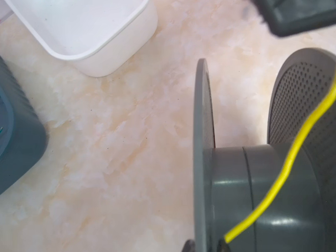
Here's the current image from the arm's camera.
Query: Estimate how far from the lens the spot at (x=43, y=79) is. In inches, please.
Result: ~14.6 in
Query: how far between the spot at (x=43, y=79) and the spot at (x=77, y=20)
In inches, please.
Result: ~4.3 in
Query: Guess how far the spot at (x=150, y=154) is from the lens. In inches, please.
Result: ~11.3 in
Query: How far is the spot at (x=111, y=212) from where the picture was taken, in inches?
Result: ~11.0 in
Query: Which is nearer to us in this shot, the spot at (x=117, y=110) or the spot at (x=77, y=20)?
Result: the spot at (x=117, y=110)
